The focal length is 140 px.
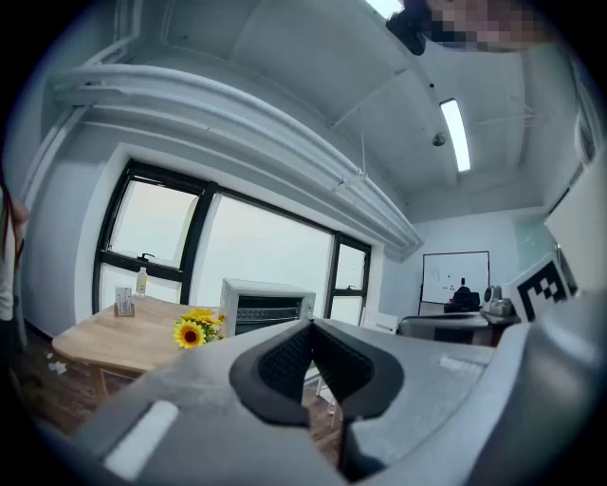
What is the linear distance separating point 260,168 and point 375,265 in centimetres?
228.7

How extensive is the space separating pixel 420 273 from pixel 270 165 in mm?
3177

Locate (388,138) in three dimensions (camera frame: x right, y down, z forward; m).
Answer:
(1.248, -1.609, 1.682)

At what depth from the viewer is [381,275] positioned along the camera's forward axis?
221.6 cm

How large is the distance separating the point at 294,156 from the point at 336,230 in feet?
4.070

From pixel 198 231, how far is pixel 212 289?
1.801 ft

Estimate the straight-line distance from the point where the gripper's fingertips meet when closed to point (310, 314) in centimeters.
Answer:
64.4

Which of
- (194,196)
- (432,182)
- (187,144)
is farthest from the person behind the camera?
(432,182)

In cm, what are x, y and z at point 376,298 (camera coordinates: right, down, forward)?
(118.4, 91.0, 218.0)

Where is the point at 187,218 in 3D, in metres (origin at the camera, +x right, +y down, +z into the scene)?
(-1.065, -0.232, 1.061)

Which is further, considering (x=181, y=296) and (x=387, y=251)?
(x=387, y=251)

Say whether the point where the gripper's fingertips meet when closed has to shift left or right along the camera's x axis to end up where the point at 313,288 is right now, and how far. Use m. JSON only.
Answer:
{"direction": "right", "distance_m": 0.094}

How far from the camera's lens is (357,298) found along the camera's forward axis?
2.247 meters

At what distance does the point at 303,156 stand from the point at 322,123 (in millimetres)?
1032

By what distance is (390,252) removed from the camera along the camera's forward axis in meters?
2.473

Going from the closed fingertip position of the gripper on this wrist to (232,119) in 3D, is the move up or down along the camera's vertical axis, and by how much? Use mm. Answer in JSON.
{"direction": "up", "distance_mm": 914}

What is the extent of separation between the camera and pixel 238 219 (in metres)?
1.358

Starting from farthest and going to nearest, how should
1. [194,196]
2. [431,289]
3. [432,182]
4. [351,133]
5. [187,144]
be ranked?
1. [432,182]
2. [431,289]
3. [351,133]
4. [194,196]
5. [187,144]

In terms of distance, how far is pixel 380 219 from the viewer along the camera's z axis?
1.907m

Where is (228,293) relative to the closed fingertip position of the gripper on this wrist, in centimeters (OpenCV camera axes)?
(-31.1, 14.0, 39.3)

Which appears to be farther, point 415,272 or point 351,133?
point 415,272

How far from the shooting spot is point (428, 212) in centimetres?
250.2

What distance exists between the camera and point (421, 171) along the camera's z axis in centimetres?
208.2

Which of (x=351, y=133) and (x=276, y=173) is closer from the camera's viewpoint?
(x=276, y=173)

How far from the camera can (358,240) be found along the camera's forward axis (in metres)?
2.305

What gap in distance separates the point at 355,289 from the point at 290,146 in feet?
6.994

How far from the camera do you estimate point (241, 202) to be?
1.383m
